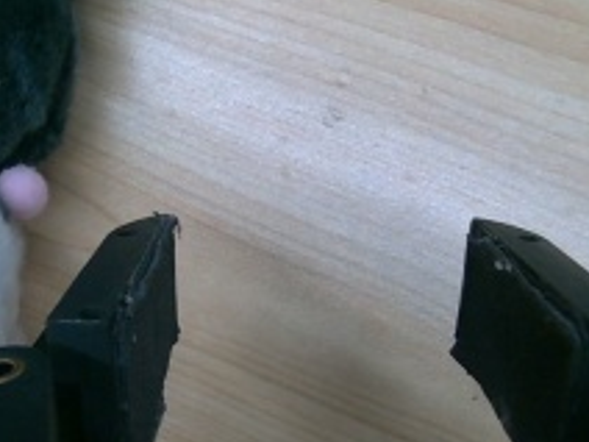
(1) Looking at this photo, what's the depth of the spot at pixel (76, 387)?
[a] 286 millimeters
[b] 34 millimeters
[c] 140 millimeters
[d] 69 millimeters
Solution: d
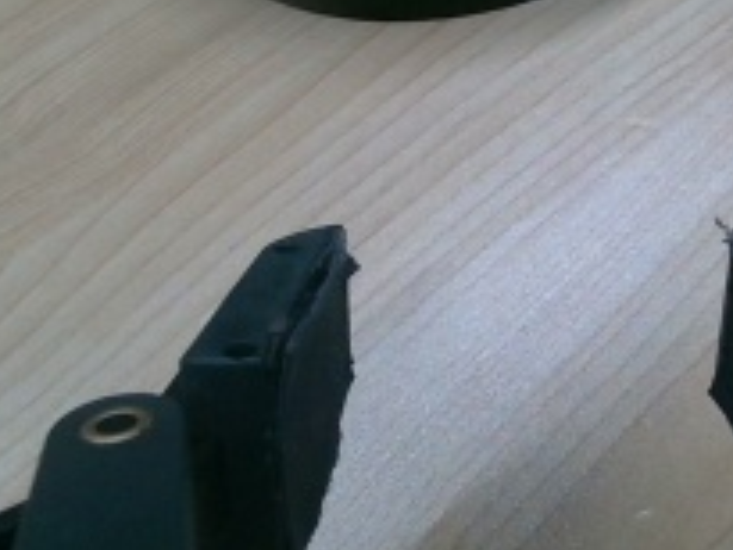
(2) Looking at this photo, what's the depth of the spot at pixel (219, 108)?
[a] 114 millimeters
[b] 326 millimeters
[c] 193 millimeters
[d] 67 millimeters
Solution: c
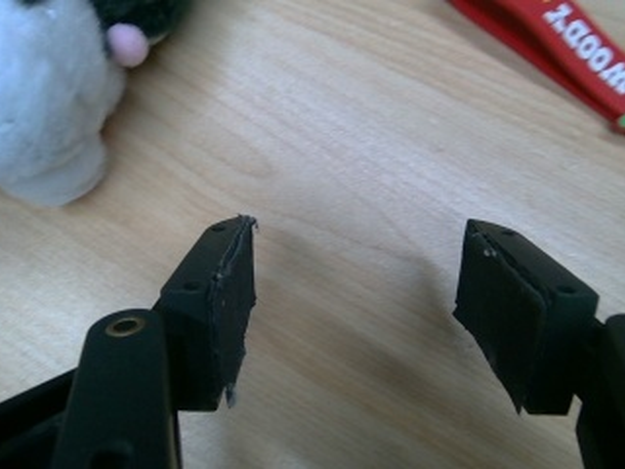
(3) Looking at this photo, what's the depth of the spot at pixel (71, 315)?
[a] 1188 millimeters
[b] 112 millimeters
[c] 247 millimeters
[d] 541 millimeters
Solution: b
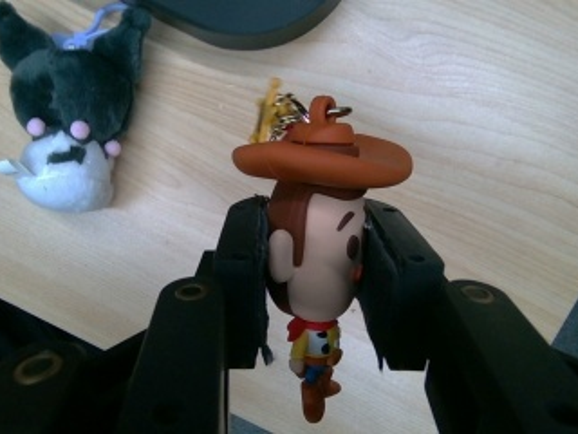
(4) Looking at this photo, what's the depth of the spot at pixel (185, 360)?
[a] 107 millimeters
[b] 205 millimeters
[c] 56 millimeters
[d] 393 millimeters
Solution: c
